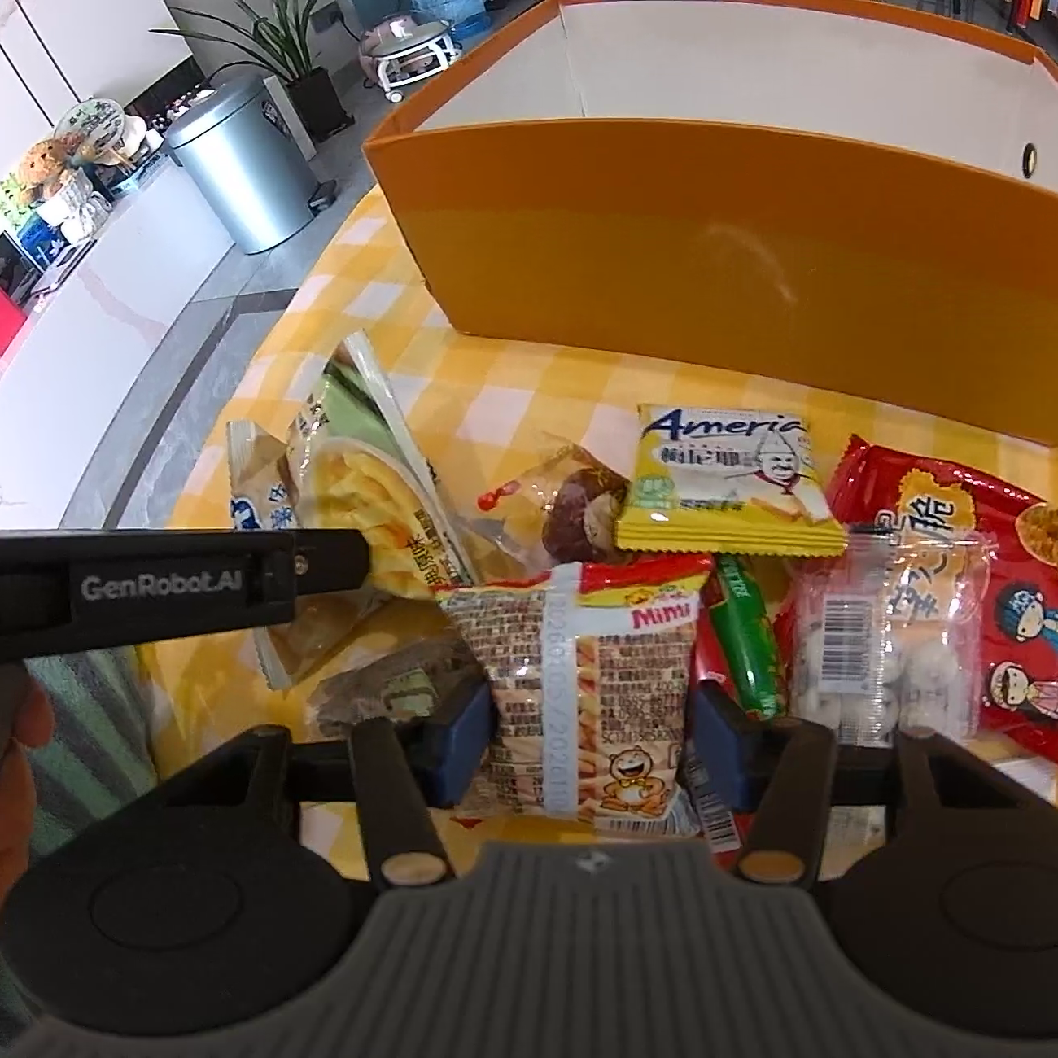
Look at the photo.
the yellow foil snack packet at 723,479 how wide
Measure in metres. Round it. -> I'd estimate 0.06m.
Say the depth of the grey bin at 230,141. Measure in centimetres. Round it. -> 87cm.
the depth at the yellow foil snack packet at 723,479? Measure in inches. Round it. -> Depth: 7in.
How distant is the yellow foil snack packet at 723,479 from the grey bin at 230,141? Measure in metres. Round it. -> I'd say 1.32m.
